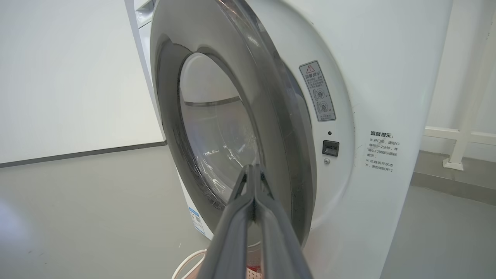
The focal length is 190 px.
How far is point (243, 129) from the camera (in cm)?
43.2
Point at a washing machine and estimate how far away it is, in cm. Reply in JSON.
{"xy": [298, 56], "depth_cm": 26.7}
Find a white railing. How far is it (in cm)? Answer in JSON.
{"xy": [458, 136], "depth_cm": 84.9}
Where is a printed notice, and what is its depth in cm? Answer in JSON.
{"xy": [381, 146], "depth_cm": 22.3}
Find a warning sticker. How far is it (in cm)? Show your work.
Pixel: (310, 71)
Edge pixels: (308, 63), (328, 120)
Size in pixels = √((328 − 308)² + (120 − 63)²) = 60 px
Physical size ≈ 8.4 cm
Depth = focal length × physical size / size in pixels = 190 × 8.4 / 60 = 26.6 cm
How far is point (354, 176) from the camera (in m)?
0.258
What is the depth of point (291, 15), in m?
0.246
